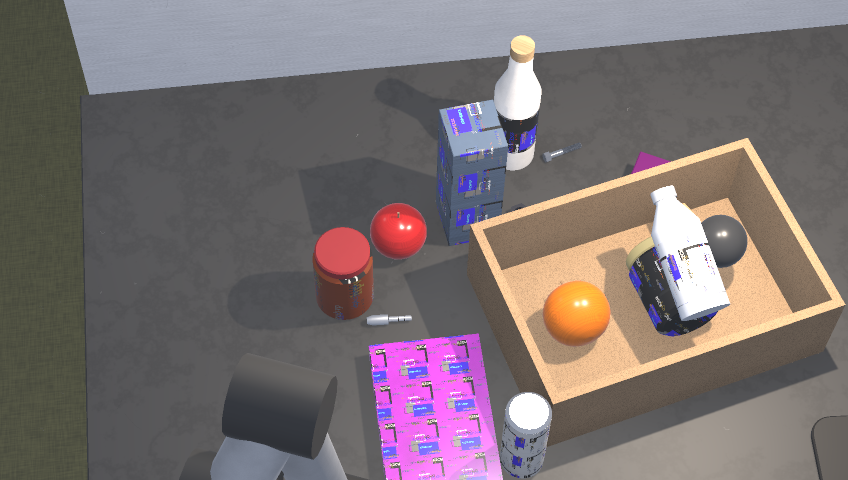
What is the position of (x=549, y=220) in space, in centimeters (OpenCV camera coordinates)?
(15.7, -2.4, 202.0)

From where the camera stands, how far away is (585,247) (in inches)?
82.79

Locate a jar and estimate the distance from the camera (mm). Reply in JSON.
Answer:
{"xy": [343, 273], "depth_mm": 1948}

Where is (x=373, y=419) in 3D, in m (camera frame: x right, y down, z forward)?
(-0.062, 0.220, 1.973)

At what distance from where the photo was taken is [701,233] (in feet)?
6.326

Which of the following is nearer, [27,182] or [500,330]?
[500,330]

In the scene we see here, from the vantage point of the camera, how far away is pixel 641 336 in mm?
2035

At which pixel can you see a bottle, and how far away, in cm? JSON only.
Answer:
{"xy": [519, 103], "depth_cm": 204.6}

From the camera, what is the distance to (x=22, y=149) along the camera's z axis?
3.319 meters

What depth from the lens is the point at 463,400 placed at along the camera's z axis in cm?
196.1

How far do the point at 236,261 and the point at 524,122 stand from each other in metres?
0.413

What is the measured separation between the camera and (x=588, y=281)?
2076 mm

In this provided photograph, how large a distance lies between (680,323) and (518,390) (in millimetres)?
217

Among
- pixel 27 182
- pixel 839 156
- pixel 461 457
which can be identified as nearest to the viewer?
pixel 461 457

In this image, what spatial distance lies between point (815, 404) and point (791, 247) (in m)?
0.196

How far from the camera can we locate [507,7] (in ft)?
7.778

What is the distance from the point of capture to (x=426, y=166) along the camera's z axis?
2.170m

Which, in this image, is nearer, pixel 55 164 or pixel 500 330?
pixel 500 330

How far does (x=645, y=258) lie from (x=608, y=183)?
104 millimetres
